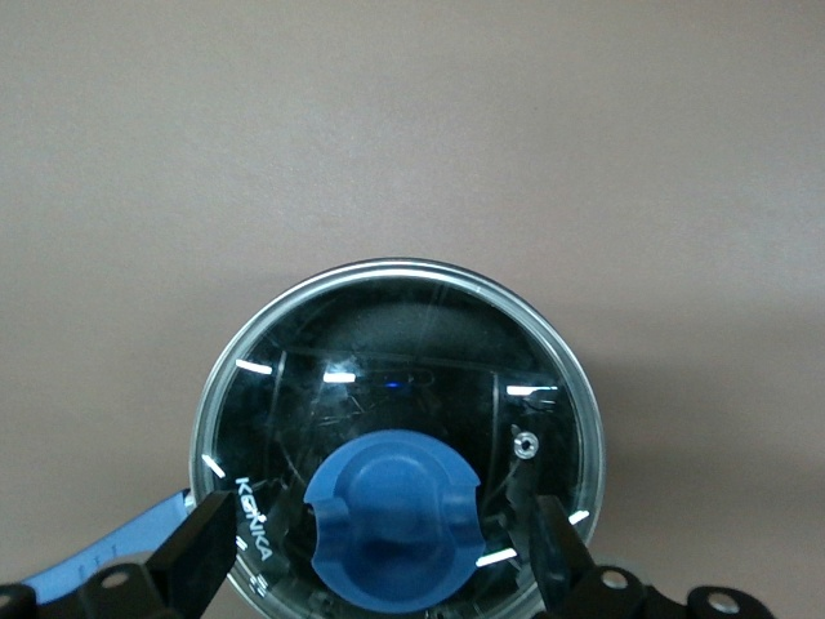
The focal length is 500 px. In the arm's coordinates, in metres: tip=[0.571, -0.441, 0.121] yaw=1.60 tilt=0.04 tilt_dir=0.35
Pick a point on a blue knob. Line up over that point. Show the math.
Blue knob: at (391, 497)
Spot straight below the gripper: (385, 504)
Gap right in the picture ≈ 0.002 m
Gap up in the picture ≈ 0.004 m
Picture right, in the arm's axes = (cos(yaw), sin(yaw)) = (cos(1.60), sin(1.60)) = (-0.029, 1.000)
Picture up, in the arm's axes = (-sin(yaw), cos(yaw)) = (-1.000, -0.029)
Move = gap right * picture right + gap up * picture up = 0.002 * (-0.029, 1.000) + 0.004 * (-1.000, -0.029) = (-0.004, 0.002) m
New position = tip + move = (0.571, -0.441) + (-0.004, 0.002) = (0.567, -0.439) m
Length of the move = sqrt((-0.004)^2 + 0.002^2) = 0.004 m
Lined up before the move (within 0.02 m)? 0.004 < 0.02, so yes
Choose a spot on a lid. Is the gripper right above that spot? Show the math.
Lid: at (419, 347)
Spot straight below the gripper: (385, 504)
Gap right in the picture ≈ 0.012 m
Gap up in the picture ≈ 0.045 m
Picture right, in the arm's axes = (cos(yaw), sin(yaw)) = (cos(1.60), sin(1.60)) = (-0.029, 1.000)
Picture up, in the arm's axes = (-sin(yaw), cos(yaw)) = (-1.000, -0.029)
Move = gap right * picture right + gap up * picture up = 0.012 * (-0.029, 1.000) + 0.045 * (-1.000, -0.029) = (-0.045, 0.011) m
New position = tip + move = (0.571, -0.441) + (-0.045, 0.011) = (0.526, -0.430) m
Length of the move = sqrt((-0.045)^2 + 0.011^2) = 0.046 m
Lined up (within 0.02 m)? 0.046 >= 0.02, so no
